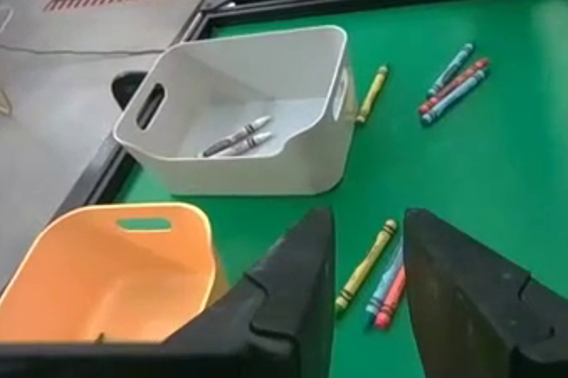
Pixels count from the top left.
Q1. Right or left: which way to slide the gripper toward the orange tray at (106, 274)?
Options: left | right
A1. left

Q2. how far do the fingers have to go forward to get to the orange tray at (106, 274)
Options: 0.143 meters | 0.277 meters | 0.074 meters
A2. 0.277 meters

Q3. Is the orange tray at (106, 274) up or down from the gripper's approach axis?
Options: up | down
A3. down

